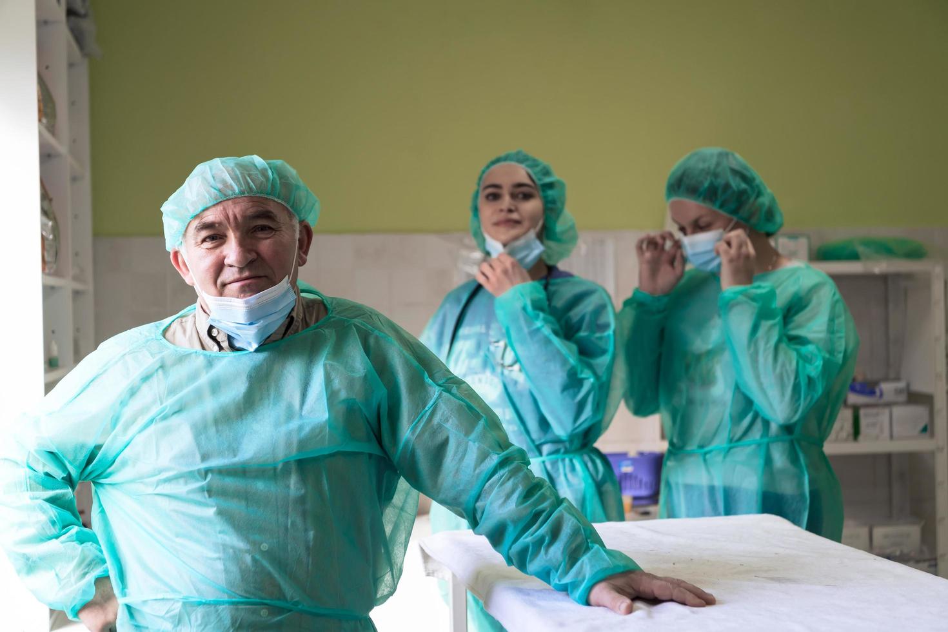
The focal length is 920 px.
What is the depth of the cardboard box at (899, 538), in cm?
382.6
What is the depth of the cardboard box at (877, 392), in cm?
377.1
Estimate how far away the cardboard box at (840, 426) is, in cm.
372.9
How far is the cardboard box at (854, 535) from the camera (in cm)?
381.6
